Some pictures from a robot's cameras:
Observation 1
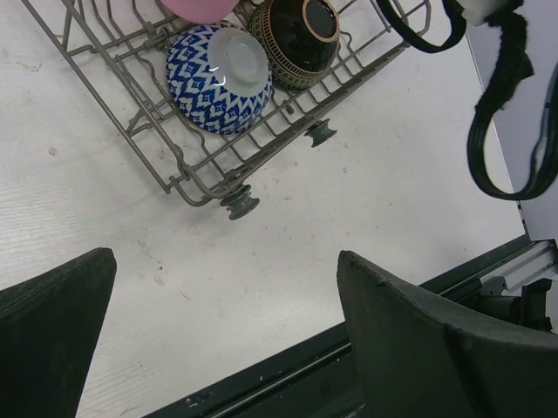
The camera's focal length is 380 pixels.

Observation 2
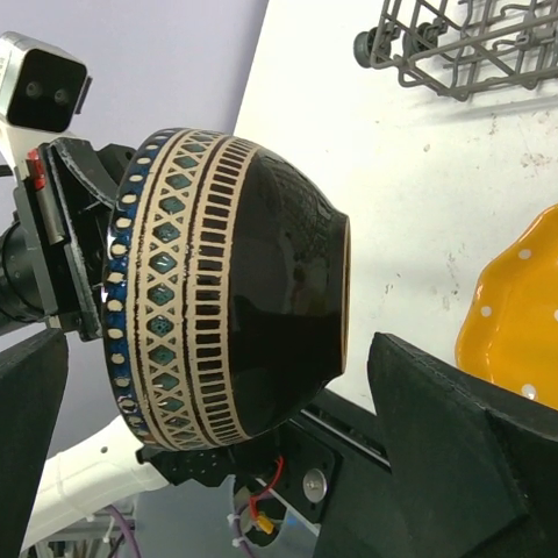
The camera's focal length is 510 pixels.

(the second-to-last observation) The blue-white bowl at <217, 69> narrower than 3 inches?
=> no
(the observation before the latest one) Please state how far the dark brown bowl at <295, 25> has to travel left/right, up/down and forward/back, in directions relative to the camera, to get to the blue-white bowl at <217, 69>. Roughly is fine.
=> left: 3 inches, down: 3 inches, back: 2 inches
